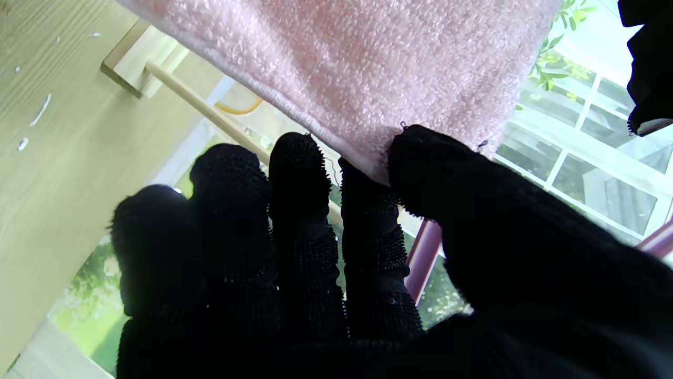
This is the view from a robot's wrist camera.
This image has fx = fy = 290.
At what distance from the camera does the spot at pixel 80,309 appear? (Unit: inches)
20.2 inches.
What distance separates the spot at pixel 531,152 from the camera? (Unit: inches)
22.0 inches.
is the spot at pixel 548,149 further away than 9 inches from cam
Yes or no?
Yes.
